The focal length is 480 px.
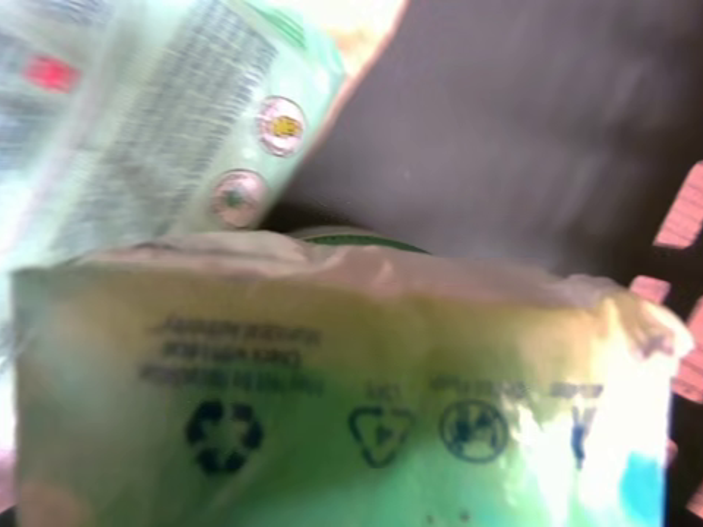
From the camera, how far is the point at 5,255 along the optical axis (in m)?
0.09

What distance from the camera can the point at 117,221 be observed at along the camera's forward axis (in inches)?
3.85

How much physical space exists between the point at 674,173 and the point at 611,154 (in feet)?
0.06

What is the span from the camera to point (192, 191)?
0.333ft

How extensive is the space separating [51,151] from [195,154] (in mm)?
27

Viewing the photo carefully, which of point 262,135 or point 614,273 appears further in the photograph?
point 614,273

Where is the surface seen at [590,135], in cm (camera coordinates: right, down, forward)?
(7.8, -4.2, 15.3)

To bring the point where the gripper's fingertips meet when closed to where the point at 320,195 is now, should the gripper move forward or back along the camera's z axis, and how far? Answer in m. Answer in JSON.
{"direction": "forward", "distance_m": 0.056}

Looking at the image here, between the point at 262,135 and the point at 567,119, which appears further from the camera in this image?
the point at 567,119

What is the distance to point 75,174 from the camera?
0.09 metres

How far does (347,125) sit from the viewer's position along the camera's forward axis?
0.15 meters

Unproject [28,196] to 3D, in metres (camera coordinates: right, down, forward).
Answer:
(-0.063, -0.013, 0.091)

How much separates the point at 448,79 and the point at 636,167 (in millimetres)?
67

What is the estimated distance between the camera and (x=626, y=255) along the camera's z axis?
0.484 feet

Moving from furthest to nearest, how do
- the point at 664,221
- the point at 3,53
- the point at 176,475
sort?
the point at 664,221 > the point at 3,53 > the point at 176,475

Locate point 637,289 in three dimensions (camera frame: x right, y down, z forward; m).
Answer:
(0.084, 0.008, 0.139)

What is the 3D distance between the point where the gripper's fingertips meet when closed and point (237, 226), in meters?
0.05

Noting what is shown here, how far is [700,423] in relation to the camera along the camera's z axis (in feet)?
0.35

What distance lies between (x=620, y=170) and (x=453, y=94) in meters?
0.06

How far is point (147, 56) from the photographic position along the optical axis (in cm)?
9.5

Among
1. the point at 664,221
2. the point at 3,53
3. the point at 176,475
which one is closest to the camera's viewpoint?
the point at 176,475

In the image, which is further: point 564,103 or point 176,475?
point 564,103

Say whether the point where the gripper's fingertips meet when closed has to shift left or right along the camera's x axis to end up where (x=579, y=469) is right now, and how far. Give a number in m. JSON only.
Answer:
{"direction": "right", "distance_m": 0.027}

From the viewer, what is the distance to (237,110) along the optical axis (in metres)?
0.10

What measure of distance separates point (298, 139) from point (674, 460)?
0.11 m

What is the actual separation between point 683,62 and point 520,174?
0.06 m

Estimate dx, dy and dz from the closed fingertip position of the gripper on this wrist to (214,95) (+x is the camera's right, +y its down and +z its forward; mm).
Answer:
(-28, -69, 5)
